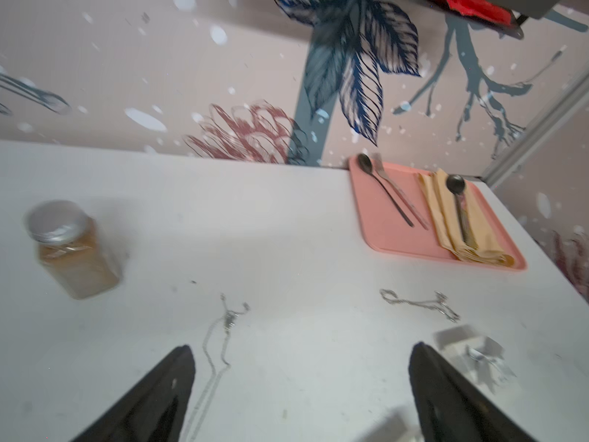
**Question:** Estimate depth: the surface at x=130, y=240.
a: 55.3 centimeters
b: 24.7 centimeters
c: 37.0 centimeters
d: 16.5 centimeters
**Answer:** c

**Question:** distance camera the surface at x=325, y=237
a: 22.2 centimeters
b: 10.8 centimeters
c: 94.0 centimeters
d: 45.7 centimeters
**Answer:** d

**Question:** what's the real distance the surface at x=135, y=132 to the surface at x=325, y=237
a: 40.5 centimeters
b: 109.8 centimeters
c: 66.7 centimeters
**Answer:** a

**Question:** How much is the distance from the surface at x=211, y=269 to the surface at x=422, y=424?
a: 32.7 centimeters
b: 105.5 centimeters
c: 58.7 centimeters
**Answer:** a

